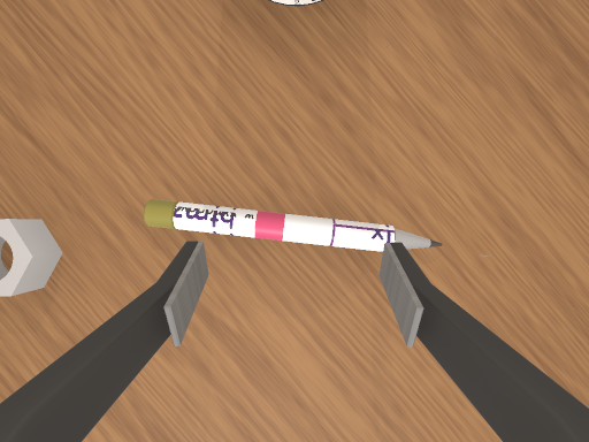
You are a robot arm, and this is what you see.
**Question:** In this picture, how far from the camera is the nut (cm)? Reply in plain English.
**Answer:** The image puts the nut at a depth of 12.5 centimeters.

**Question:** In this picture, how far from the camera is the marker (cm)? Reply in plain English.
**Answer:** The image puts the marker at a depth of 13.1 centimeters.

**Question:** In this picture, how far from the camera is the spot at (x=543, y=277) (cm)? Reply in plain English.
**Answer:** The image puts the spot at (x=543, y=277) at a depth of 14.6 centimeters.

